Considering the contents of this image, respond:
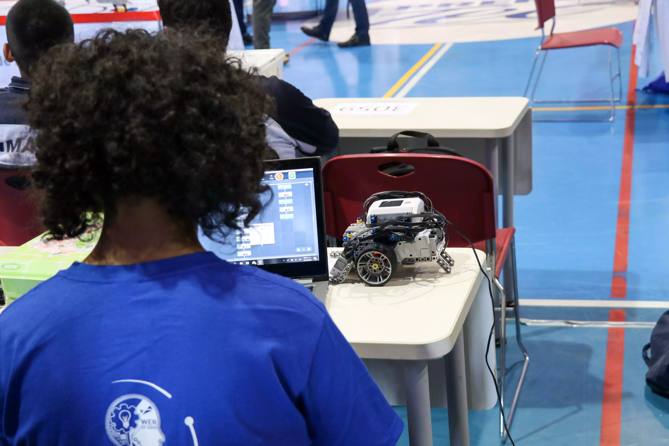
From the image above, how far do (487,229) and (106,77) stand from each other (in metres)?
1.60

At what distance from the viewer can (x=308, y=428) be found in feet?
2.76

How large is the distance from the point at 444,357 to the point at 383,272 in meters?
0.24

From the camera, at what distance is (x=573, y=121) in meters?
5.38

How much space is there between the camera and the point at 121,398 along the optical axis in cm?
74

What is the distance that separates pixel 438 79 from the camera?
6.85 m

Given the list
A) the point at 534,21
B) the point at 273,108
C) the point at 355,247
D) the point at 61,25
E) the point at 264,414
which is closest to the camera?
the point at 264,414

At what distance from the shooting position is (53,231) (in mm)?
853

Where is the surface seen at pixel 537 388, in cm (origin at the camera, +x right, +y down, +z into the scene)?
(70, 57, 246)

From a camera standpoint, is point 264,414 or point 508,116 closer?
point 264,414

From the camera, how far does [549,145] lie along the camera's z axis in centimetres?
489

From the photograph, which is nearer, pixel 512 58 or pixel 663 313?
pixel 663 313

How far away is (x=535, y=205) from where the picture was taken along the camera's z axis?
397cm

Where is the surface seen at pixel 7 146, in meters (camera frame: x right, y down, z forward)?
(-1.05, -0.25, 2.27)

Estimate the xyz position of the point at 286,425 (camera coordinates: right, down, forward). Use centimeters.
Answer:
(-5, 23, 79)

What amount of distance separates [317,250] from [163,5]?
131 cm

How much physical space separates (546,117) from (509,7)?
5.77 meters

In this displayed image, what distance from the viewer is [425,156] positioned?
2.09 m

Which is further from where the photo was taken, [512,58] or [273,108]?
[512,58]

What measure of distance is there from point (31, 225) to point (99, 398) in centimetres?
35

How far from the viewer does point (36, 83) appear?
30.8 inches

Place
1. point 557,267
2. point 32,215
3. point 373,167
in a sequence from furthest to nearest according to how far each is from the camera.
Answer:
point 557,267, point 373,167, point 32,215

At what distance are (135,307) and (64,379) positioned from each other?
0.11m
